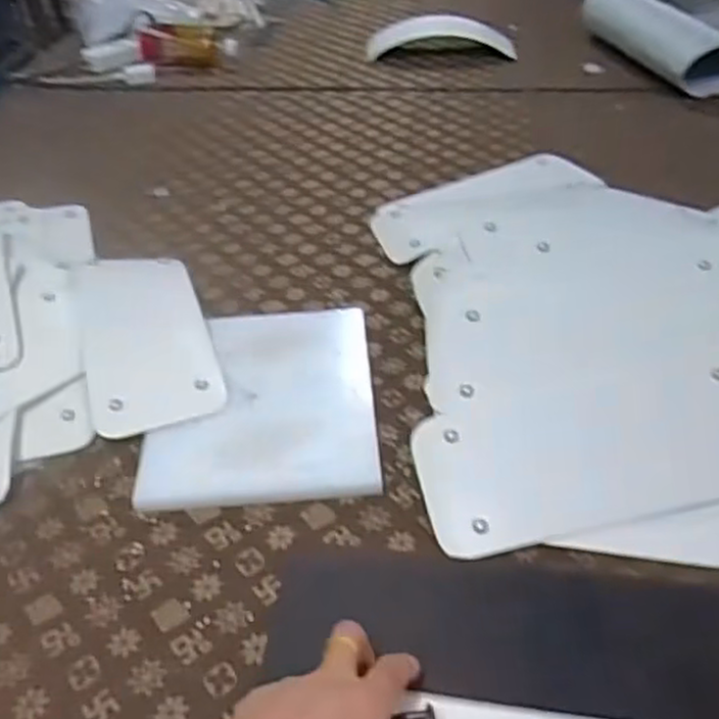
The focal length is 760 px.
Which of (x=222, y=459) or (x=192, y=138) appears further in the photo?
(x=192, y=138)

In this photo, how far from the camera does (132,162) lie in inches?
42.37

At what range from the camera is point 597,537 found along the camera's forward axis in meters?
0.586

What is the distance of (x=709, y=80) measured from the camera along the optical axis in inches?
46.93

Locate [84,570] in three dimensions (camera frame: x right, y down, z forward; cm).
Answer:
(-20.8, 16.0, 57.7)

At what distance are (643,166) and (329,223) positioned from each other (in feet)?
1.517

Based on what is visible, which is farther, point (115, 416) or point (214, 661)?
point (115, 416)

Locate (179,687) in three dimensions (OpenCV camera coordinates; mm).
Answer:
(-120, 218, 507)

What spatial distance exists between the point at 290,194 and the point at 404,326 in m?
0.313

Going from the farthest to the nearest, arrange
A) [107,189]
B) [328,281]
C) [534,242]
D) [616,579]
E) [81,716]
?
[107,189] > [328,281] > [534,242] > [616,579] > [81,716]

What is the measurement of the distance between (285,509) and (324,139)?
0.677 m

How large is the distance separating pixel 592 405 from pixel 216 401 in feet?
1.085

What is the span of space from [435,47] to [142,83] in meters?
0.526

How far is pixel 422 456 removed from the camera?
0.616 meters

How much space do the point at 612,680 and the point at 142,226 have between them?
73.1 centimetres

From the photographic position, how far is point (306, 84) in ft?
4.220

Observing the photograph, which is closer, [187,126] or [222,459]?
[222,459]

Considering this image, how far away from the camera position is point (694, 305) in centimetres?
68.3

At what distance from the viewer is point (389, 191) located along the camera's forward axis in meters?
1.003

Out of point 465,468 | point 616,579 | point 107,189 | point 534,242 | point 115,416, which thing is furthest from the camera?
point 107,189

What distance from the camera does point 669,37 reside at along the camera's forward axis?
1182 mm

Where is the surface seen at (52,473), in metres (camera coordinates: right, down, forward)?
(-0.262, 0.097, 0.650)

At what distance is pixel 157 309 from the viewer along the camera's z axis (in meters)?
0.791
